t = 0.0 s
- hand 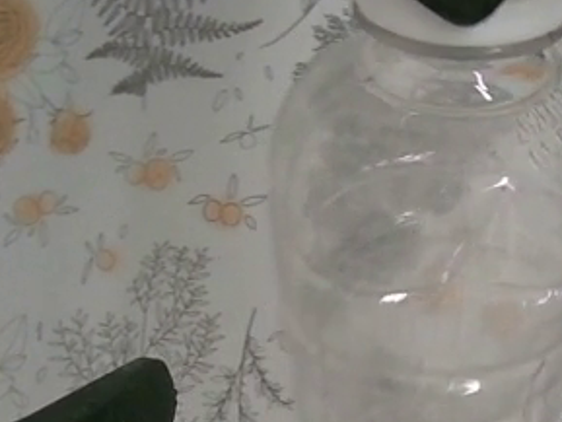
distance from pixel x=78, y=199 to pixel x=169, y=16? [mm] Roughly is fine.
87 mm

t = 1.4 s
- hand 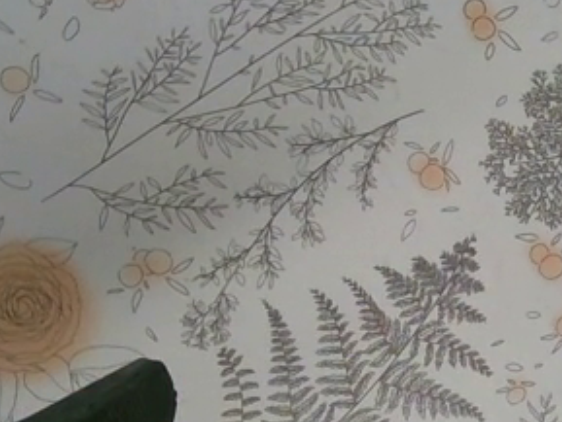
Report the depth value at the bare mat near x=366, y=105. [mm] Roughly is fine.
288 mm

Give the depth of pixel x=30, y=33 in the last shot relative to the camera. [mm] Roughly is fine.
281 mm

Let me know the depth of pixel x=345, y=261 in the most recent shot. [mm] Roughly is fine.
283 mm

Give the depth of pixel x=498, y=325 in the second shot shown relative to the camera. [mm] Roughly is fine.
286 mm

